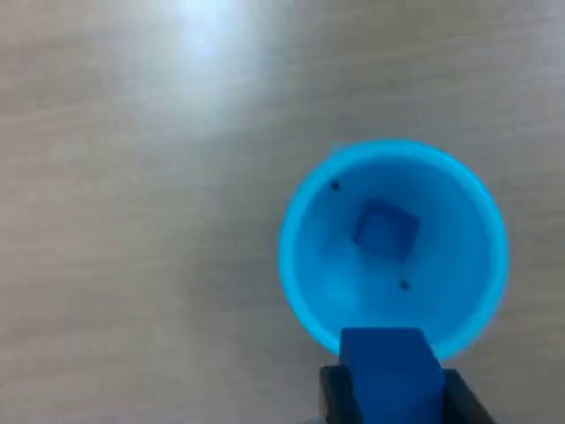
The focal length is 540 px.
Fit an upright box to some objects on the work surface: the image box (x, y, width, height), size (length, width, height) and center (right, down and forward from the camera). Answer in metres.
- blue cup: [279, 140, 229, 220]; [0.096, 0.096, 0.076]; [0.048, 0.015, 0.273] m

